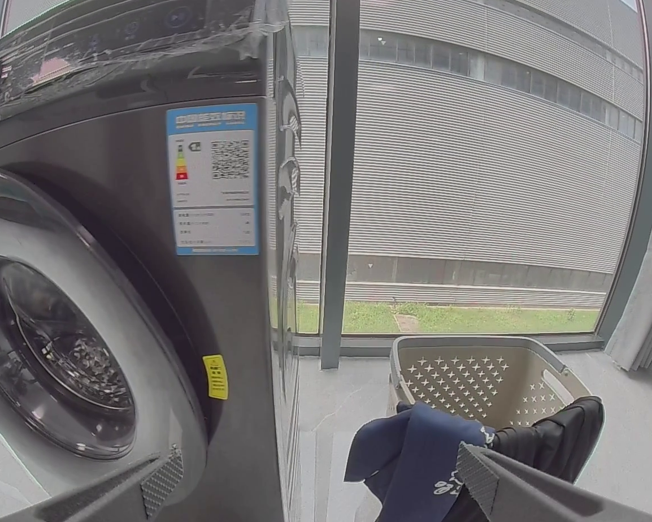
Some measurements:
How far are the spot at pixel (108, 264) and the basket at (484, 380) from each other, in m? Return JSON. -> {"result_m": 0.754}
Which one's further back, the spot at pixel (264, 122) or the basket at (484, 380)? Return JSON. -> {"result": "basket at (484, 380)"}
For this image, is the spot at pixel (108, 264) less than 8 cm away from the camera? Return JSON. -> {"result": false}
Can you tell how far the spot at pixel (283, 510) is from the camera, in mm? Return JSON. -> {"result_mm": 341}
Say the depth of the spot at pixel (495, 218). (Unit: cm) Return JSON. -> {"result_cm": 106.0}
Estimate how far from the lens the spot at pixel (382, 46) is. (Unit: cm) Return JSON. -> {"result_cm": 86.6}
